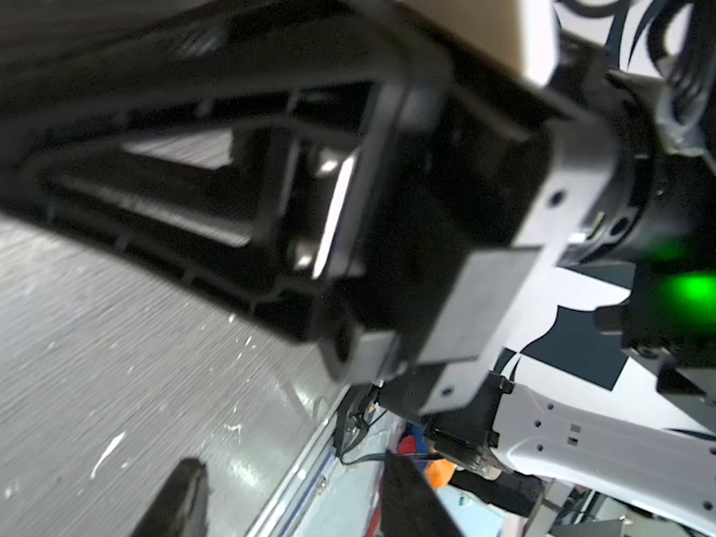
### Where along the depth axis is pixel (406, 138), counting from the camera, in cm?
Somewhere near 8.5 centimetres.

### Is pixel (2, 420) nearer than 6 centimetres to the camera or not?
No

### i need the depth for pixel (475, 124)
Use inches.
3.2 inches.

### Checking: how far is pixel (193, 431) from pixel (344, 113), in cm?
~18.2 centimetres

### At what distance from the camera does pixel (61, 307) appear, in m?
About 0.121 metres from the camera.

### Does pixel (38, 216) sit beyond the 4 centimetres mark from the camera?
Yes

